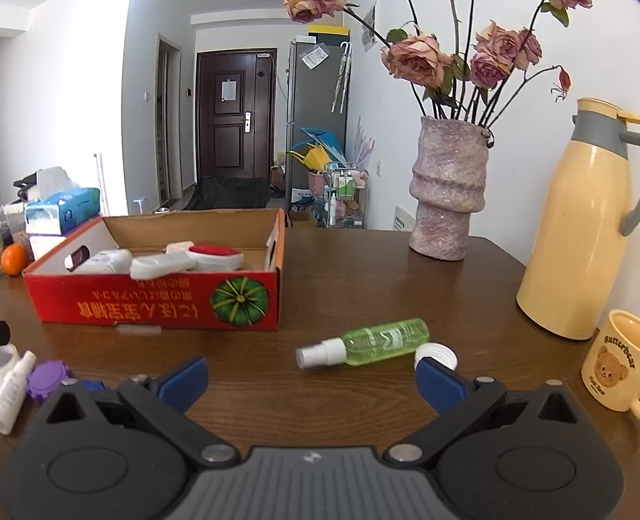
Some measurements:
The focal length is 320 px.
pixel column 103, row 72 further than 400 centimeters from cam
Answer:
no
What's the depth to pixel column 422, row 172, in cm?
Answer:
around 48.9 centimeters
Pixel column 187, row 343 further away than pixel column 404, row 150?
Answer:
no
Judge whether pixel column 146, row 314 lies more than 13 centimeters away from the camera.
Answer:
yes
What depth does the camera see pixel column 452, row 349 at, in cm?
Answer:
around 30.5 centimeters
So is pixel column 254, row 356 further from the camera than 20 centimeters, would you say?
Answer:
yes
